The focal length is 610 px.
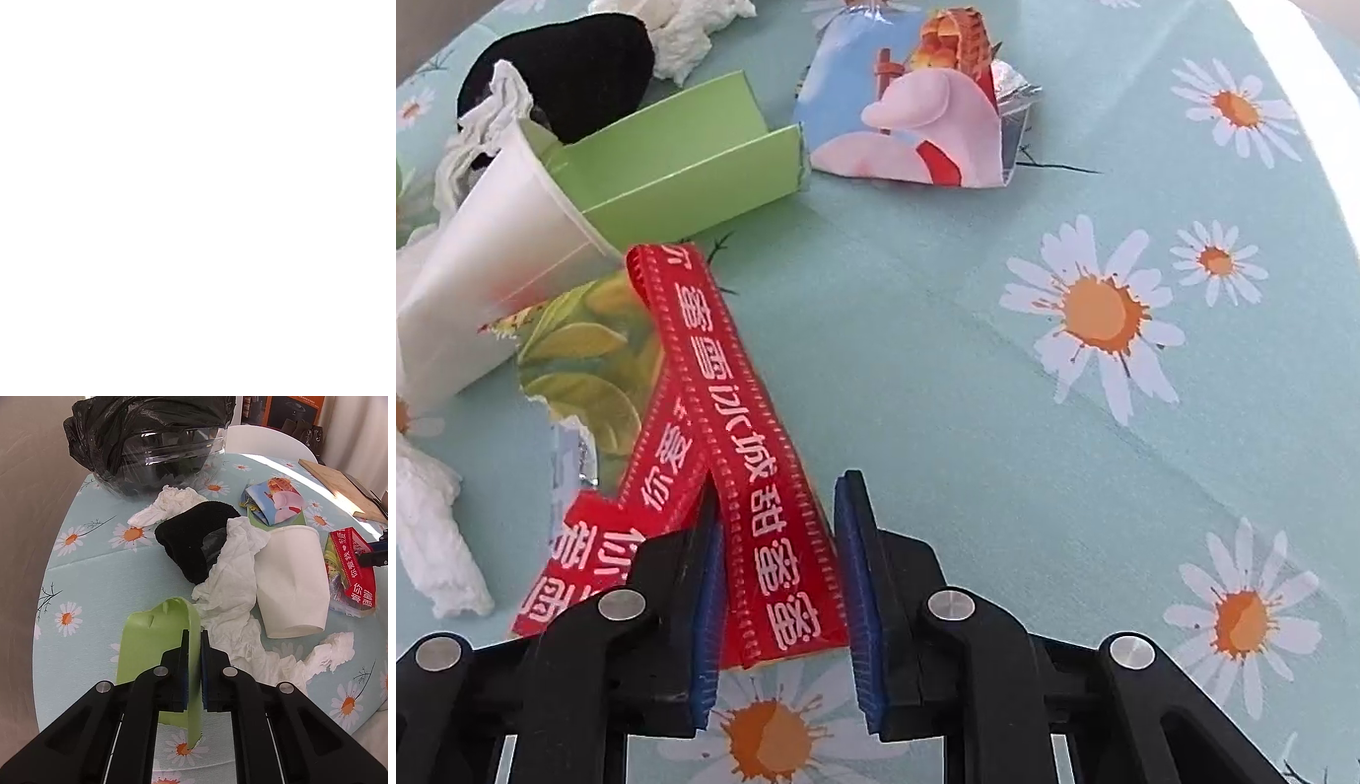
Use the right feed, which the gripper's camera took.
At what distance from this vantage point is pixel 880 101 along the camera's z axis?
19.3cm

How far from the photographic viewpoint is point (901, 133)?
189mm

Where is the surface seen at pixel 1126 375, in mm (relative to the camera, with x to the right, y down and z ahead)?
(74, -4, 170)

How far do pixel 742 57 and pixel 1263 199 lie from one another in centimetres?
23.1

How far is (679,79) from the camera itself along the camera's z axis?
0.228 meters

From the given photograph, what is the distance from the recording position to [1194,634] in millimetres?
140

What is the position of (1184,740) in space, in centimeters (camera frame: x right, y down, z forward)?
(4.0, 4.3, 5.9)

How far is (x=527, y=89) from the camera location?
164mm

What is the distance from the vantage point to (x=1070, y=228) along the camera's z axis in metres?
0.191

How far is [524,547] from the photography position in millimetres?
159

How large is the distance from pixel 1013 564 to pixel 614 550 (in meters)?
0.100

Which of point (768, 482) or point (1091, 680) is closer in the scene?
point (1091, 680)

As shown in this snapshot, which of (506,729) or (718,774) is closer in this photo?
(506,729)

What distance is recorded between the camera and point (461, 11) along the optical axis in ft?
1.373

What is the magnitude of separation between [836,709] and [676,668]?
0.281 feet

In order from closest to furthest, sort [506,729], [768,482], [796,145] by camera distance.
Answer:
[506,729], [768,482], [796,145]

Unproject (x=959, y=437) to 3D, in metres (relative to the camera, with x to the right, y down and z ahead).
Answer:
(0.023, 0.013, 0.166)

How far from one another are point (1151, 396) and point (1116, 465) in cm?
2.4

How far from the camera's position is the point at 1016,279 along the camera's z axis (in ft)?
0.604

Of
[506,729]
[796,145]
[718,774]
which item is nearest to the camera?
[506,729]

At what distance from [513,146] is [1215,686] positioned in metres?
0.241

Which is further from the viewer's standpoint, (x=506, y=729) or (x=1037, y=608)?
(x=1037, y=608)

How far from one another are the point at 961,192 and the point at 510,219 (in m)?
0.143
